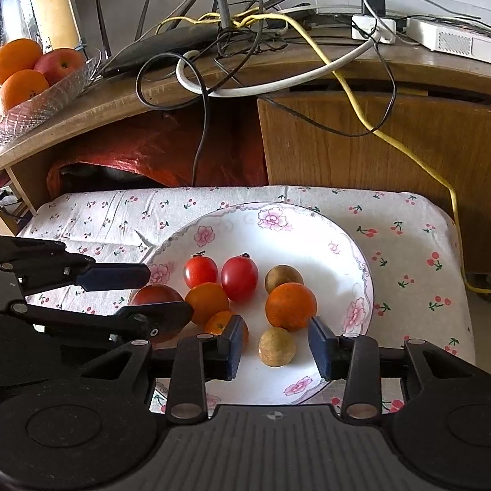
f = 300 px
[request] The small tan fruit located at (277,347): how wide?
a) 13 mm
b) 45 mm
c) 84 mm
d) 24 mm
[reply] d
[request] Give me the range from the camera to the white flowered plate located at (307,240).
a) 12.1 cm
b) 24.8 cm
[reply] b
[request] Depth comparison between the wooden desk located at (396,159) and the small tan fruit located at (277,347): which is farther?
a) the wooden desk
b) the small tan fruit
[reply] a
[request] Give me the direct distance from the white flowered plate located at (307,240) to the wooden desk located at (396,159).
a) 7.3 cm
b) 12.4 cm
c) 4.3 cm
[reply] b
